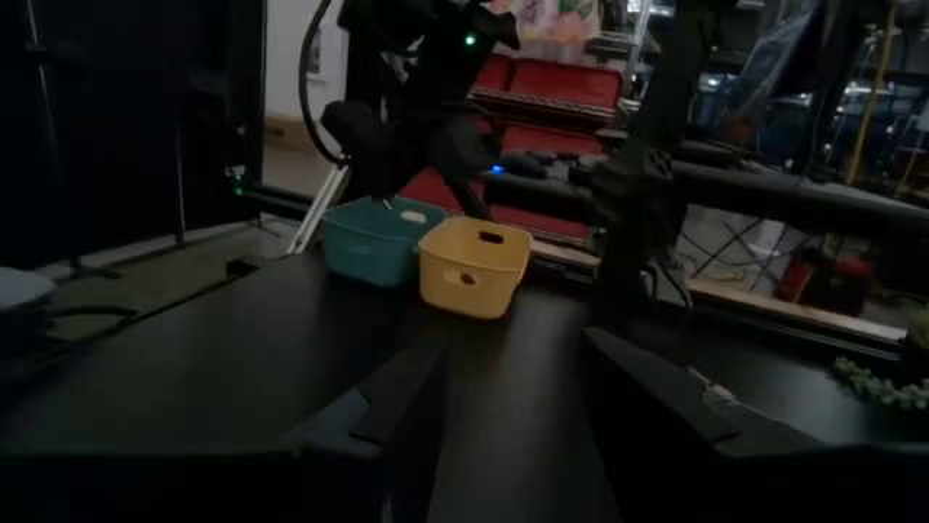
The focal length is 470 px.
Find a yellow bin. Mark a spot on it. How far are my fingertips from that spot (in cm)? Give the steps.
Where the fingertips would meet: pixel (514, 343), depth: about 10.9 cm
Yellow bin: pixel (469, 241), depth: about 57.6 cm
Ahead = object depth - fingertip depth = 57.6 - 10.9 = 46.7 cm
Right of the fingertips: about -0.9 cm
Down from the fingertips: about -4.5 cm
Straight-line distance = sqrt(ahead^2 + right^2 + down^2) = sqrt(46.7^2 + (-0.9)^2 + (-4.5)^2) = 46.9 cm
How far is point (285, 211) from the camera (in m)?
0.685
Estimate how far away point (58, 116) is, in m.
2.005
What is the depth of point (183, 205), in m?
2.618
